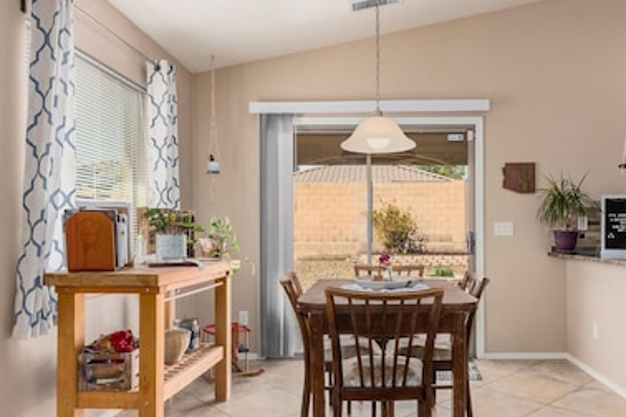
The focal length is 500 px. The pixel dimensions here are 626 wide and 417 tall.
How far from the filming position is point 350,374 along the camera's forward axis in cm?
216

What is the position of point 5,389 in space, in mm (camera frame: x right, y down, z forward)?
(-1302, 786, 2296)

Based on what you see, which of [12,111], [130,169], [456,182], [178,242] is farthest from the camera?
[456,182]

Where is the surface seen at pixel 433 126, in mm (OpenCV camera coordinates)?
(1042, -699, 4229)

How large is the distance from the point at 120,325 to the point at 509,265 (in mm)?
2949

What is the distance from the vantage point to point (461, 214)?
14.1 feet

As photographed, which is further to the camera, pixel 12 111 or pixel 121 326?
pixel 121 326

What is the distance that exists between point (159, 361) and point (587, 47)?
3.98 m

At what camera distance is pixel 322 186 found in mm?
4490

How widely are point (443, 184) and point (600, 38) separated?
177 cm

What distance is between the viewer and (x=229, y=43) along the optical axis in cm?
403

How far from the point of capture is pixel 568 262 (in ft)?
12.8

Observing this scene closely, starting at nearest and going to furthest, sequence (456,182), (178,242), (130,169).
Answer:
(178,242) → (130,169) → (456,182)

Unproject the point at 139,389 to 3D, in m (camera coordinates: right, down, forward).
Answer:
(-0.78, 0.84, 2.38)

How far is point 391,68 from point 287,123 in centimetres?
100

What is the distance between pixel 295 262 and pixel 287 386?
4.04 ft

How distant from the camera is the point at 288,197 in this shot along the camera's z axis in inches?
170

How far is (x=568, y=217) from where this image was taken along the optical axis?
12.7 ft

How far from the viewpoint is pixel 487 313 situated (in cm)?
403

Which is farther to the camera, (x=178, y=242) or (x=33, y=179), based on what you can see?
(x=178, y=242)

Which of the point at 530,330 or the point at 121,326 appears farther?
the point at 530,330

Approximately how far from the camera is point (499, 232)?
4048 mm

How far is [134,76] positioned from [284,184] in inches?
53.9
